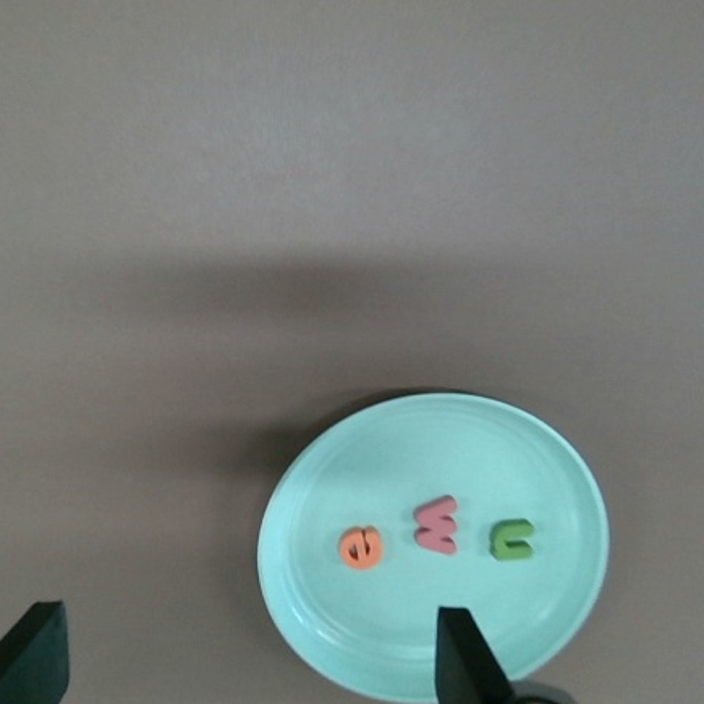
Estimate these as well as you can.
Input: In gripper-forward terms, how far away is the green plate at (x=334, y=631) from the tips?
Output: Approximately 8.2 in
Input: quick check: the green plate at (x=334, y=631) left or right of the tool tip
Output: Right
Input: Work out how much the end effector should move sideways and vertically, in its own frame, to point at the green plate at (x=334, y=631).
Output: Right: 1.4 in and down: 4.5 in
